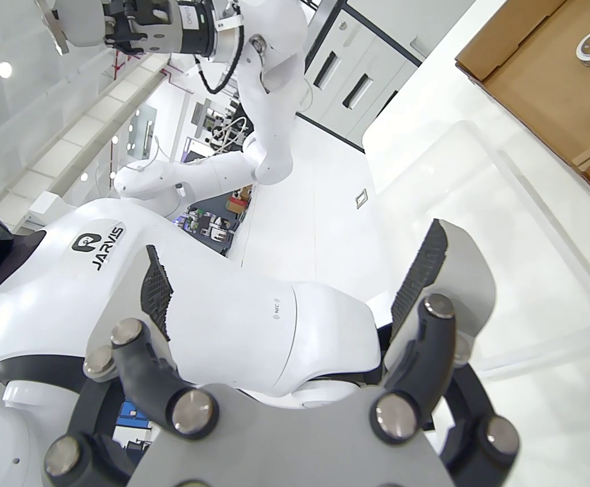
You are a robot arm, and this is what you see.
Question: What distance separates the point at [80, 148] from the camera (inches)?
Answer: Its depth is about 173.4 in.

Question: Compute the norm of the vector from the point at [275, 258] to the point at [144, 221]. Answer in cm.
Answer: ~289.6 cm

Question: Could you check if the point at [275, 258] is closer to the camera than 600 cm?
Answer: yes

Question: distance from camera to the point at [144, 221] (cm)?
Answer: The depth is 41.1 cm.

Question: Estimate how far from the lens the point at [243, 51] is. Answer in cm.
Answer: 33.8 cm.

